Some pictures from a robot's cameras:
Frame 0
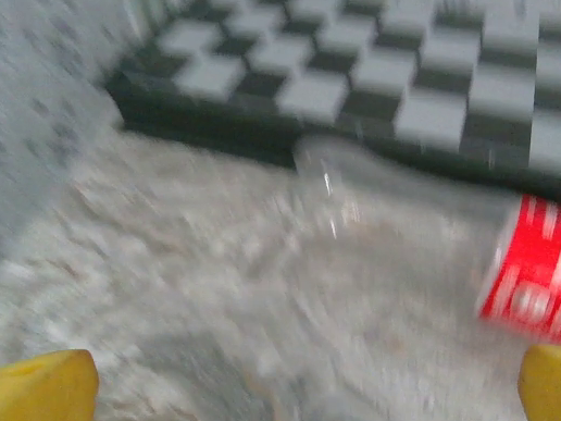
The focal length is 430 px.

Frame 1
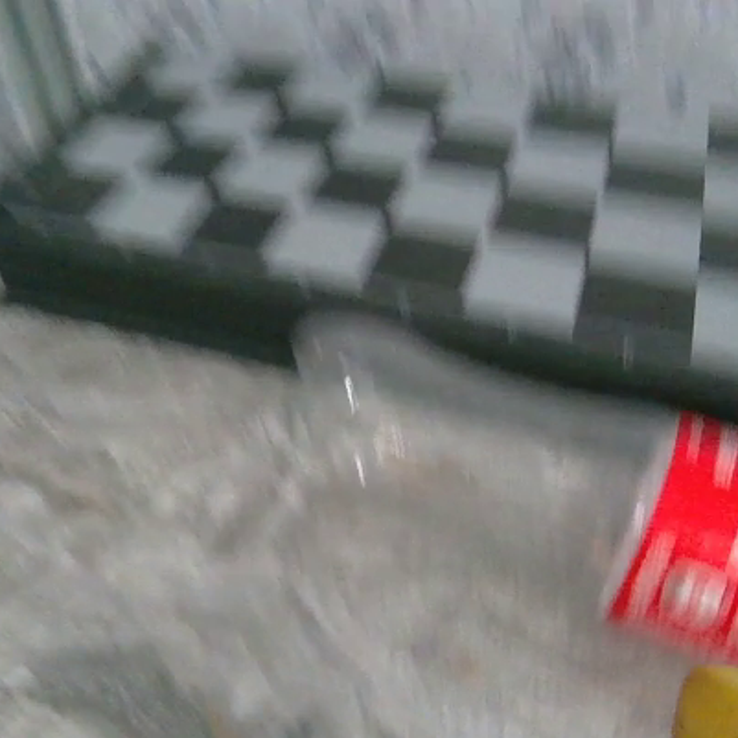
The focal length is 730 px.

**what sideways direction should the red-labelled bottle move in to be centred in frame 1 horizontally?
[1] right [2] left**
[2] left

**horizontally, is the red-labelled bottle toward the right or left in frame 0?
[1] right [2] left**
[1] right

